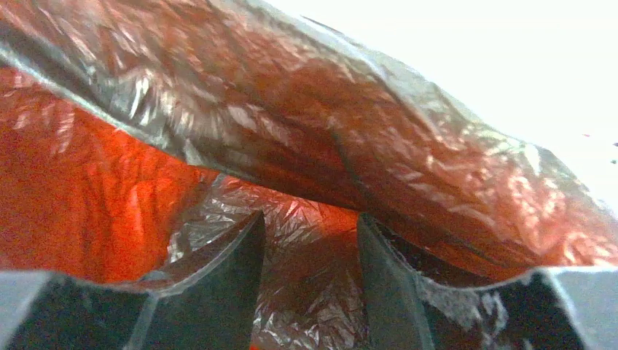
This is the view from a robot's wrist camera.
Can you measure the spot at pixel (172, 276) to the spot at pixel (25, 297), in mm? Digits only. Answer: 43
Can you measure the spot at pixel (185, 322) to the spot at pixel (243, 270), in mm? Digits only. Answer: 43
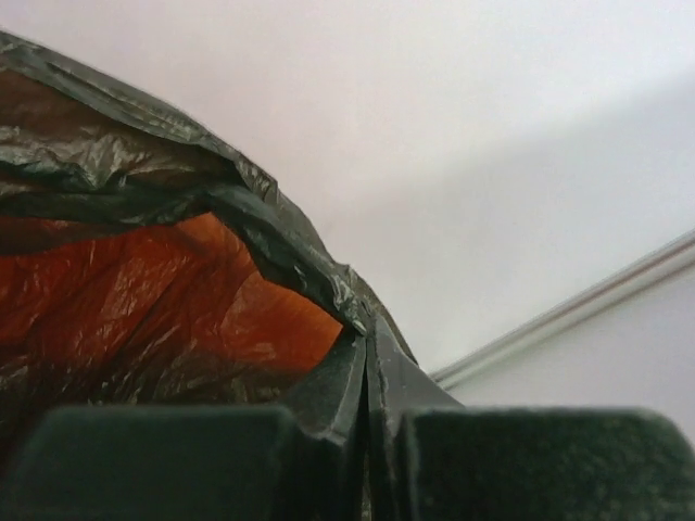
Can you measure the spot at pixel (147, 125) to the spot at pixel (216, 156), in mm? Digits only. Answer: 20
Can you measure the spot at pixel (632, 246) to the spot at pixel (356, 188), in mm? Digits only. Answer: 342
